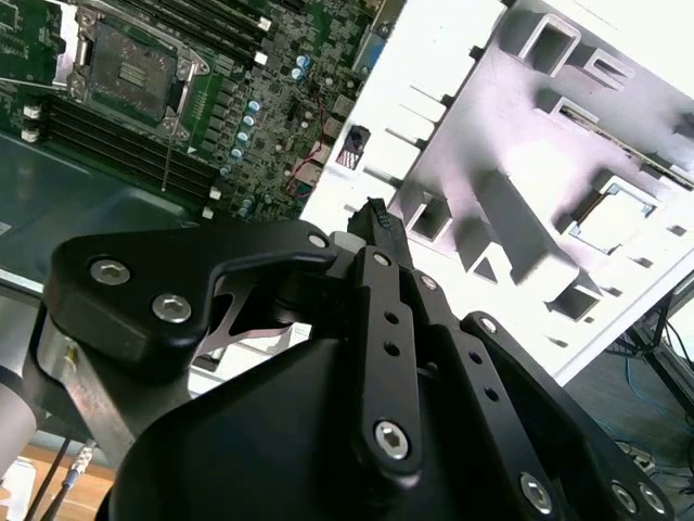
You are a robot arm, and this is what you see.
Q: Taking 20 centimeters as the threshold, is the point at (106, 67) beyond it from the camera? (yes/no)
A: yes
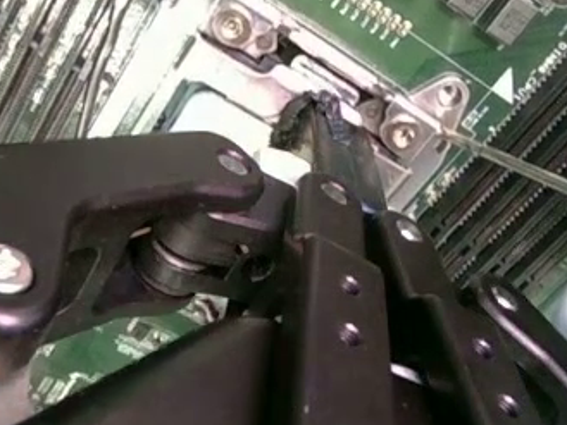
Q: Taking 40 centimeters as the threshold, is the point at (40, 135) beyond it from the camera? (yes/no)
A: no
